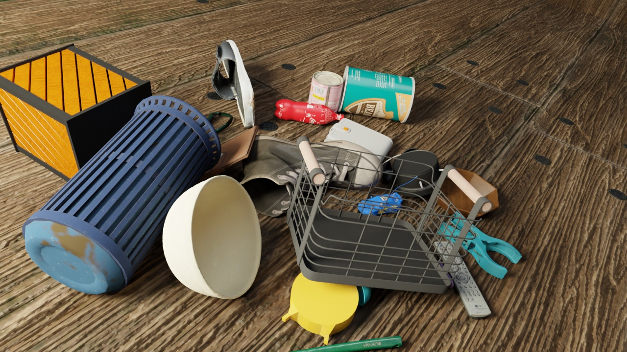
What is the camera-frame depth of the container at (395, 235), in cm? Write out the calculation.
Edges: (288, 209), (492, 209)
Physical span across the view ≈ 27.3 cm
Span in pixels = 492 - 288 = 204 px
Focal length ≈ 450 px
Distance from the camera = focal length · physical span / span in pixels = 450 · 27.3 / 204 = 60.2 cm
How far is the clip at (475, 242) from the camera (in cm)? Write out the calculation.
Edges: (442, 222), (505, 274)
Physical span across the view ≈ 13.0 cm
Span in pixels = √((505 - 442)² + (274 - 222)²) = 82 px
Distance from the camera = focal length · physical span / span in pixels = 450 · 13.0 / 82 = 71.3 cm
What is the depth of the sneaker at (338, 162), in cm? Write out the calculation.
Edges: (243, 168), (381, 178)
Physical span across the view ≈ 22.0 cm
Span in pixels = √((381 - 243)² + (178 - 168)²) = 138 px
Distance from the camera = focal length · physical span / span in pixels = 450 · 22.0 / 138 = 71.7 cm
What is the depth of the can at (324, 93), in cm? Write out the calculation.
Edges: (329, 71), (323, 105)
Physical span across the view ≈ 7.4 cm
Span in pixels = √((329 - 323)² + (105 - 71)²) = 35 px
Distance from the camera = focal length · physical span / span in pixels = 450 · 7.4 / 35 = 95.1 cm
